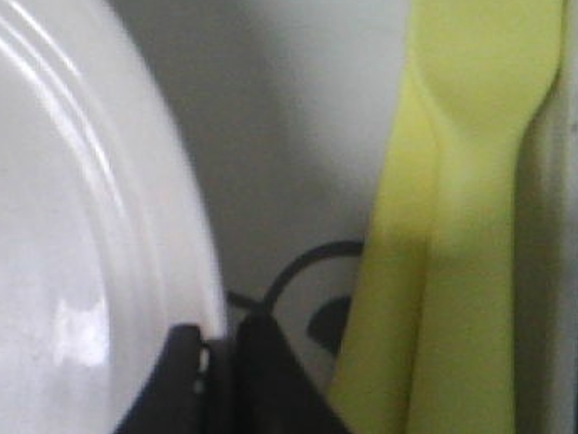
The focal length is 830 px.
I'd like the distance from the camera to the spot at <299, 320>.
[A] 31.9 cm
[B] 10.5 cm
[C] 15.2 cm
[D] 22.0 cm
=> C
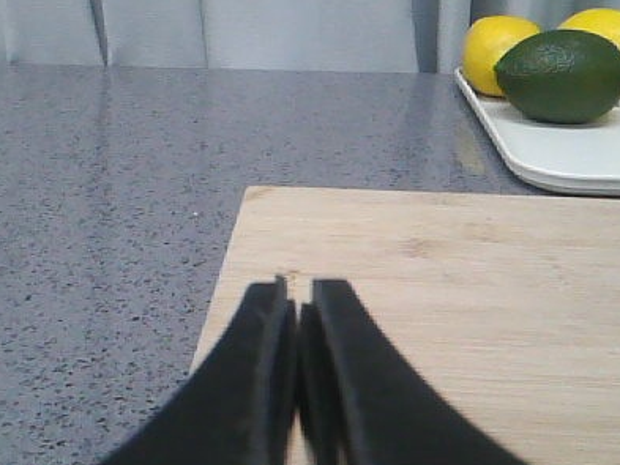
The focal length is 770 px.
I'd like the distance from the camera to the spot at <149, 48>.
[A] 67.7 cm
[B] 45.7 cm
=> A
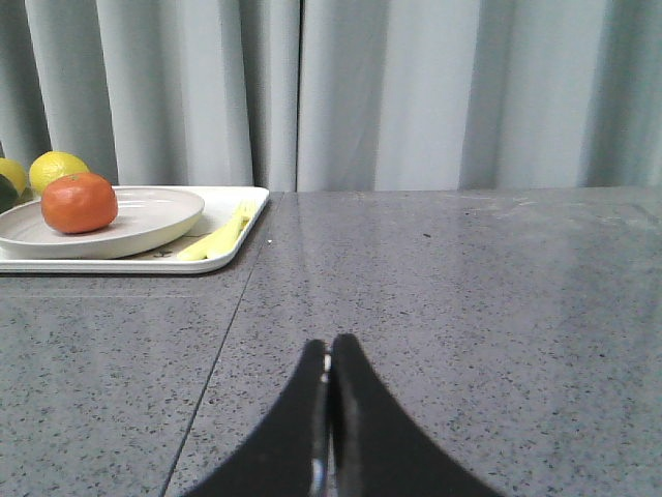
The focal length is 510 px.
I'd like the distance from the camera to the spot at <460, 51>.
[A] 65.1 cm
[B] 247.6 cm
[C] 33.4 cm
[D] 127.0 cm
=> A
